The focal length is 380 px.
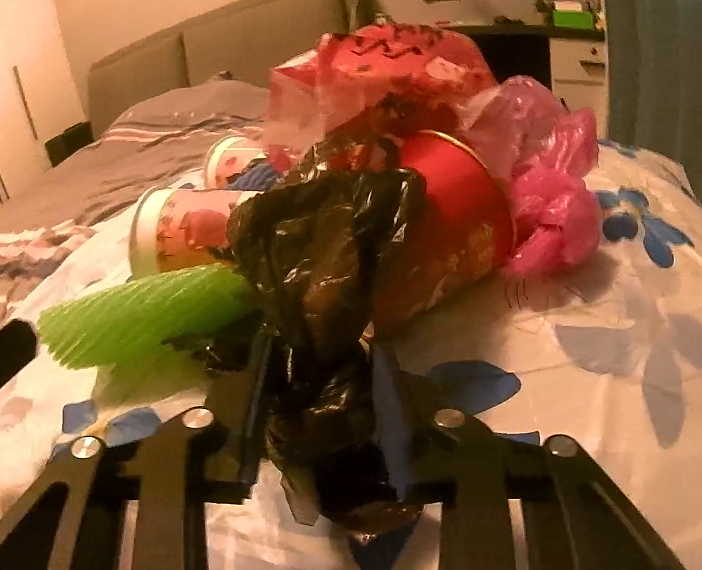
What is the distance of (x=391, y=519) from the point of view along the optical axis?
0.09 metres

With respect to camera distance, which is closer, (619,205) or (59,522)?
(59,522)

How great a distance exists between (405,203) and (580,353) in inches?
4.17

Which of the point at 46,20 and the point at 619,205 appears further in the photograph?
the point at 46,20

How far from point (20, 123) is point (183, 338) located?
2.92m

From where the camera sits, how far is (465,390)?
15.0cm

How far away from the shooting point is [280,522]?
0.386 feet

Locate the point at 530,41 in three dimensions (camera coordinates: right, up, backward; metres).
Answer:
(0.636, 0.810, -1.011)

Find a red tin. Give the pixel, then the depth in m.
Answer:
[454,234], 0.160 m

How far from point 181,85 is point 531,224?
2054mm

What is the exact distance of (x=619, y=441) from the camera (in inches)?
4.55

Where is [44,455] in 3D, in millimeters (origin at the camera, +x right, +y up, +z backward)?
(-171, -103, -150)

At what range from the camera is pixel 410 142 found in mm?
177

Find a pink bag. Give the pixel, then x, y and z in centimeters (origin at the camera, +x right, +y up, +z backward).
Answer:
[553, 197], at (10.2, 4.2, -16.9)

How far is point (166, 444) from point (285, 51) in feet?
5.78

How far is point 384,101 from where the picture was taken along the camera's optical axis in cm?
17.8

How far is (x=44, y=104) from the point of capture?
1.88 m

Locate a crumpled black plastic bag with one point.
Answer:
(324, 271)

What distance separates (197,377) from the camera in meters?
0.17

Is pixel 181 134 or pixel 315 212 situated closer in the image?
pixel 315 212
